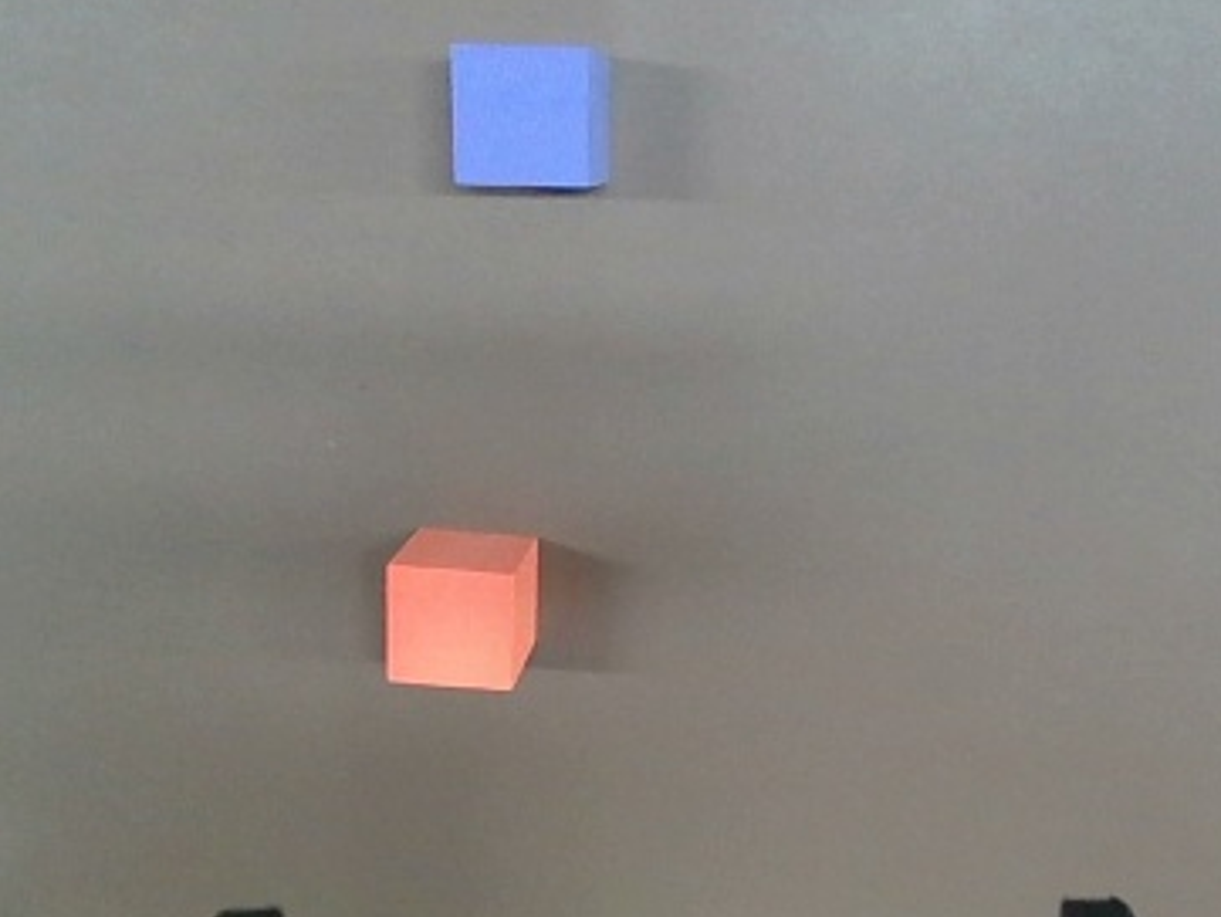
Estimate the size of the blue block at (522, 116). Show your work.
True size ≈ 6.6 cm
Edge pixels: (454, 116), (607, 116)
Size in pixels = 607 − 454 = 153 px
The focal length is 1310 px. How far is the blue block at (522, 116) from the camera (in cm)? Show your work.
Depth = focal length × true size ÷ size in pixels = 1310 × 6.6 ÷ 153 = 56.5 cm
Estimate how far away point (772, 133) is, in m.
0.620
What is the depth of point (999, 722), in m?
0.687
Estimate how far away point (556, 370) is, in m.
0.654
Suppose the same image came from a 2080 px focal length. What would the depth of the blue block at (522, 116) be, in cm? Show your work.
Depth = focal length × true size ÷ size in pixels = 2080 × 6.6 ÷ 153 = 89.7 cm
